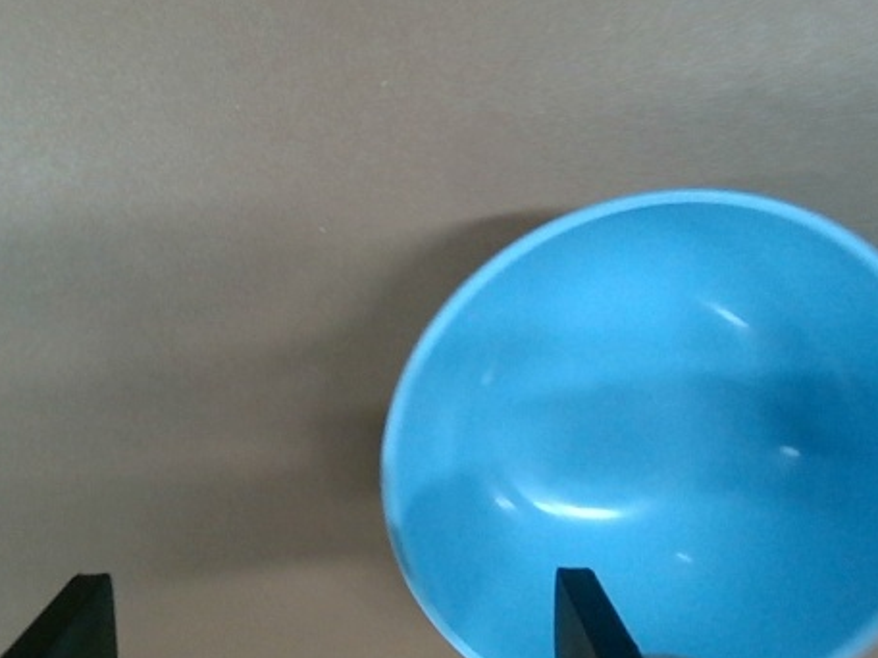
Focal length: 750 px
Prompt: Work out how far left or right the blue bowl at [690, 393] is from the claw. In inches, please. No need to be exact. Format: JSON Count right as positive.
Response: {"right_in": 4}

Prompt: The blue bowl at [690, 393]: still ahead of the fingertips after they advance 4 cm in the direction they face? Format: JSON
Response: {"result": true}

